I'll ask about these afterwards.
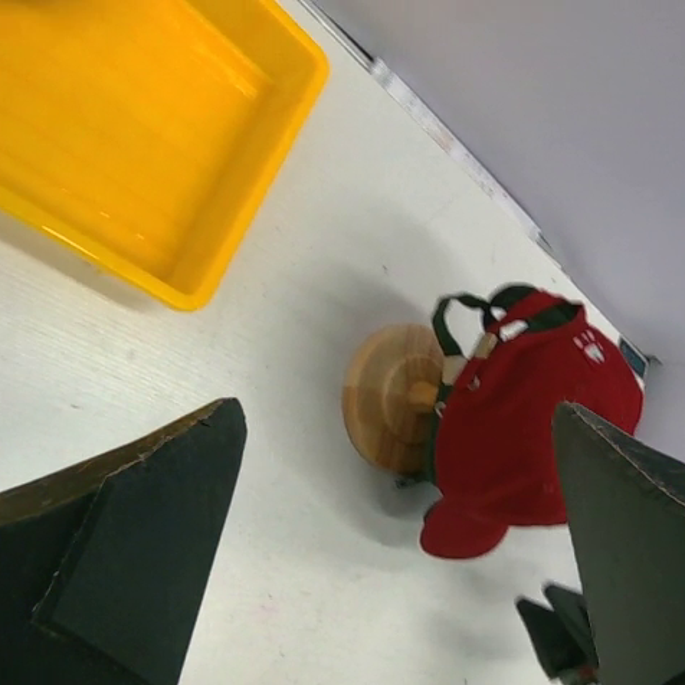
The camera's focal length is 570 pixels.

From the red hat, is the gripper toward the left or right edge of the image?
left
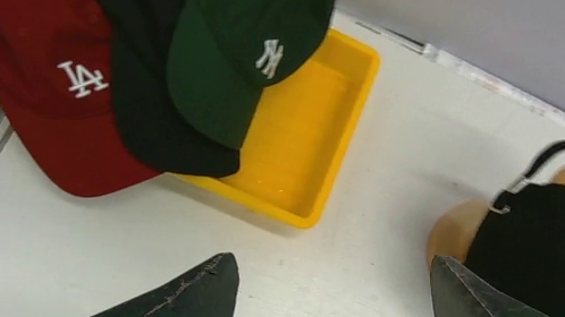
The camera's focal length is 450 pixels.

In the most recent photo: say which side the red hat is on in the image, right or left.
left
